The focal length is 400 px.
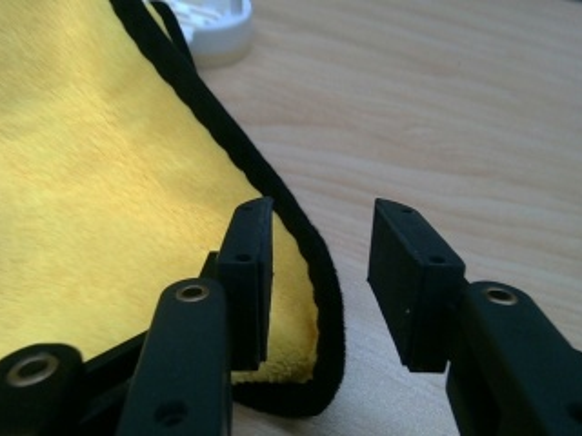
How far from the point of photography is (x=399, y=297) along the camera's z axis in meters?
0.085

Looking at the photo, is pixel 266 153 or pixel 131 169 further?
pixel 266 153

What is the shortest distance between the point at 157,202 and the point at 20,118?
0.079 meters

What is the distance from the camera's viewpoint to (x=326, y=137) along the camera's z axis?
212 mm

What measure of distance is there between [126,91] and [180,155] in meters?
0.043

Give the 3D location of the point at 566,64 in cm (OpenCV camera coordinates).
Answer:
(21.4, -12.0, 30.5)

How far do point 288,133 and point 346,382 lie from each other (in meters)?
0.128

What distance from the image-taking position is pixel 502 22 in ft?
1.131

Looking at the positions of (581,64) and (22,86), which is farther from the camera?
(581,64)

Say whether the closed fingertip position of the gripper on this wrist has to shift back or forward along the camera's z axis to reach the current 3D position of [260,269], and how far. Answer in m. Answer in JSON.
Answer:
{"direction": "back", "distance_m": 0.037}

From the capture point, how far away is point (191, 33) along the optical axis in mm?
225

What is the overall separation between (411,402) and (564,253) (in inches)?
4.23

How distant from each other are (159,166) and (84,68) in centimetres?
6.4

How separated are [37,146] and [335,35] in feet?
0.698

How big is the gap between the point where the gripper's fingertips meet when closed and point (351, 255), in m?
0.055

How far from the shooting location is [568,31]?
0.348 metres

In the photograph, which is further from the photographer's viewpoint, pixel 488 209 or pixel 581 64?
pixel 581 64

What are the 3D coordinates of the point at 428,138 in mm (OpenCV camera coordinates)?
(77, -44, 222)

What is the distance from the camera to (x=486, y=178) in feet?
0.674

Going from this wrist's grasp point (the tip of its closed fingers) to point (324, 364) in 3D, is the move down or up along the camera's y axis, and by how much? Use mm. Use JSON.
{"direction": "down", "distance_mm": 41}

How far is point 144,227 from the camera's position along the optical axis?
156 millimetres

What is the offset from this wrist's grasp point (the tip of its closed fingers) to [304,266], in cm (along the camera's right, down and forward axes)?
(-0.4, 1.1, 3.4)

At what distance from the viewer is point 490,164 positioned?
213 millimetres

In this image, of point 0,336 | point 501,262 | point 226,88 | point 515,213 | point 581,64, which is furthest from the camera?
point 581,64

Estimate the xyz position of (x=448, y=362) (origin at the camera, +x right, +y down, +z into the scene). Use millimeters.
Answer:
(31, 29, 78)

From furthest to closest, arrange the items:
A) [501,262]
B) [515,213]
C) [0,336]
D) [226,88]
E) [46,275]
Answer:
[226,88] > [515,213] > [501,262] > [46,275] > [0,336]

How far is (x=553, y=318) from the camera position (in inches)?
6.12
